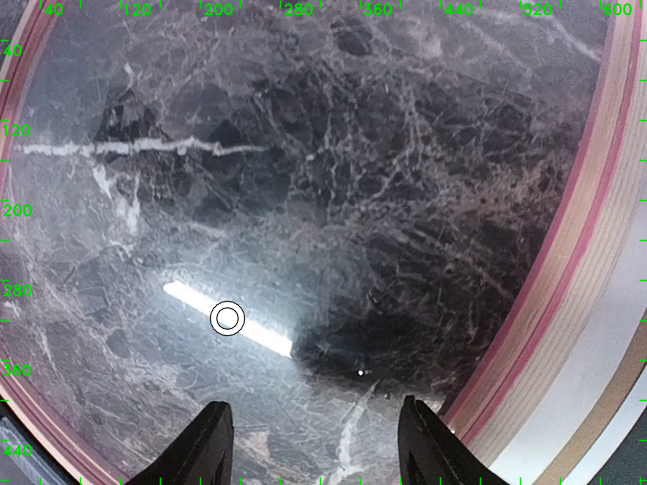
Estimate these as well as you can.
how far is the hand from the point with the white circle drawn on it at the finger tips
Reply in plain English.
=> 0.057 m away.
